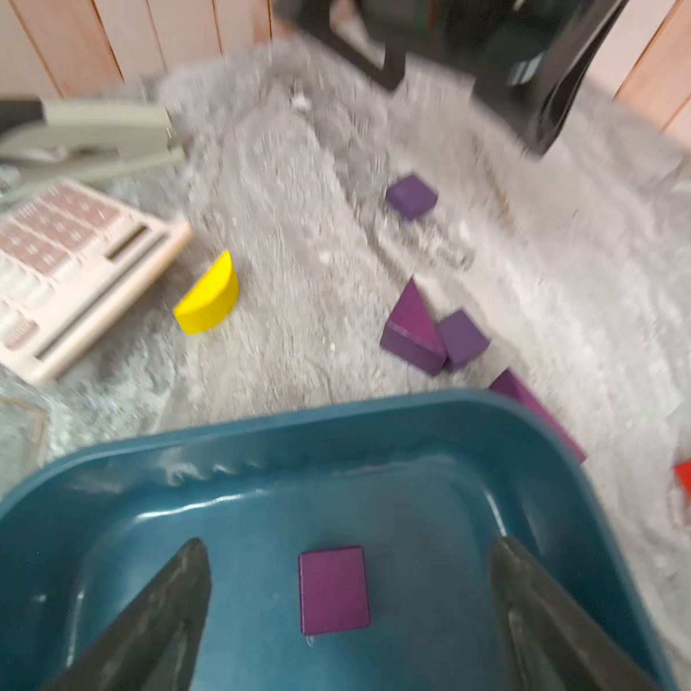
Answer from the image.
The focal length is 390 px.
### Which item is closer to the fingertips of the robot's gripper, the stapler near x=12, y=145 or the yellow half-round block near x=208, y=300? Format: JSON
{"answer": "yellow half-round block"}

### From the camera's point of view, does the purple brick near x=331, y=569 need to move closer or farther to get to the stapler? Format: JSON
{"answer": "farther"}

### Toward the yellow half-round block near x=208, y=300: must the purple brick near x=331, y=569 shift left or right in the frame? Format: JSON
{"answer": "left"}

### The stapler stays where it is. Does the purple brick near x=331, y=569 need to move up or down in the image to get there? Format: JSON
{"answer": "up"}

